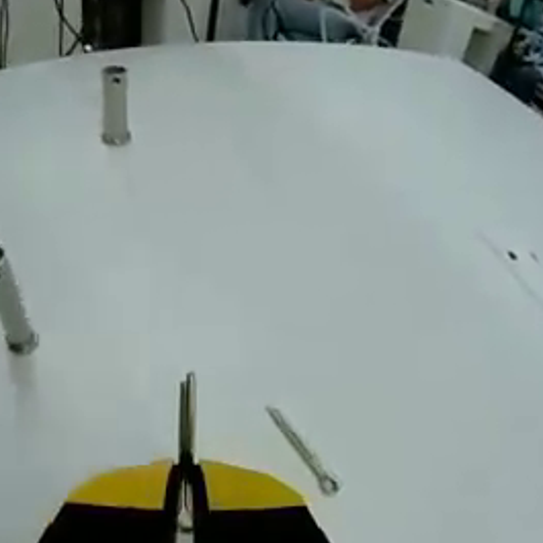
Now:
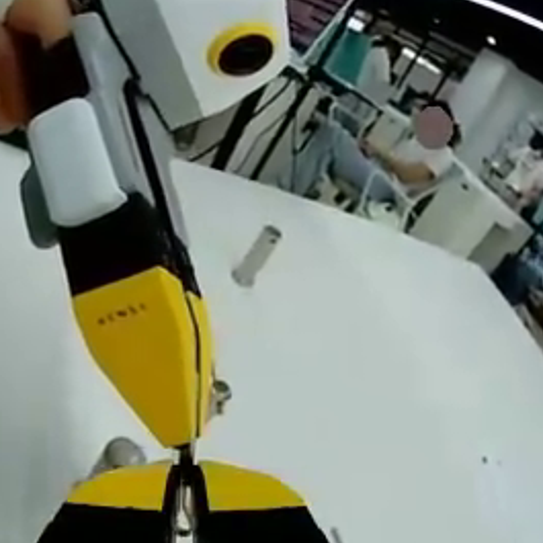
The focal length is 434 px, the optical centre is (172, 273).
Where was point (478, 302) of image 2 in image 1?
[461, 90]
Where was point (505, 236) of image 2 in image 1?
[488, 39]
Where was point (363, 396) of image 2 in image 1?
[305, 218]
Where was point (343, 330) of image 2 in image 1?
[266, 153]
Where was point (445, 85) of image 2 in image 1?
out of view
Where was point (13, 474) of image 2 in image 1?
out of view
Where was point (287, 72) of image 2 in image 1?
out of view
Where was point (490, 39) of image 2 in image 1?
out of view
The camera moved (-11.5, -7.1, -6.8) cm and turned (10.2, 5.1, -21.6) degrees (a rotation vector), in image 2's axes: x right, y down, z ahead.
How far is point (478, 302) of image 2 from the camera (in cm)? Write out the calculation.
In image 1: (461, 90)
Lens distortion: too large to triangulate
Depth by eye: about 72.1 cm
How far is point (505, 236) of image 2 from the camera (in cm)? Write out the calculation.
In image 1: (488, 39)
Lens distortion: too large to triangulate
Depth by eye: about 288.7 cm
